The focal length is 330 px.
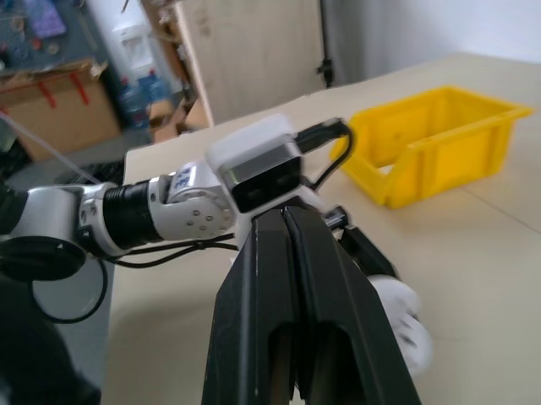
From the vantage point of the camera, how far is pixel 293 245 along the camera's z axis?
7.3 cm

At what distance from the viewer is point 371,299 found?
0.063 metres

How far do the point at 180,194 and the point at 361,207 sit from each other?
21.2 cm

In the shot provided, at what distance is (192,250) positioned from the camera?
356 mm

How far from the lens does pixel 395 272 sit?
0.183m

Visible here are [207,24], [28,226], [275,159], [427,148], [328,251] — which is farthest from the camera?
[207,24]

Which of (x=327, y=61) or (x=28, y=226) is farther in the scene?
(x=327, y=61)

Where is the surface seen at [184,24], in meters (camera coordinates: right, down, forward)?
(-0.220, -0.475, 0.893)

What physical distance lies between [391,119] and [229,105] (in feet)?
2.299

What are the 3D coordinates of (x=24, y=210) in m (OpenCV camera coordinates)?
(-0.193, 0.009, 0.261)

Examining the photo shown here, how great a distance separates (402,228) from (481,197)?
0.328ft

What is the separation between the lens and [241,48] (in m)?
0.955

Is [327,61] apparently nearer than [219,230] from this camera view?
No

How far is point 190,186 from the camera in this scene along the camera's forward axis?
0.265 meters

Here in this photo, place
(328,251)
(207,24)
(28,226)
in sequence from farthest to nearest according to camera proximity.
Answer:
1. (207,24)
2. (28,226)
3. (328,251)

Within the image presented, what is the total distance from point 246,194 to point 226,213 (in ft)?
0.284

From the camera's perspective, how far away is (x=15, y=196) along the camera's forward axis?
262mm

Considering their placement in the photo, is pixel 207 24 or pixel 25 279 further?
pixel 207 24

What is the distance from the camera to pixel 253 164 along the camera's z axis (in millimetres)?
187

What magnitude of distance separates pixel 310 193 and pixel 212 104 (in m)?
0.889

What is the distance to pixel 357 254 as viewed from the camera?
19.5 cm

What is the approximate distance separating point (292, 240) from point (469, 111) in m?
0.433

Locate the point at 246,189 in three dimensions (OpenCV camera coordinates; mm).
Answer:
(-11, -6, 189)
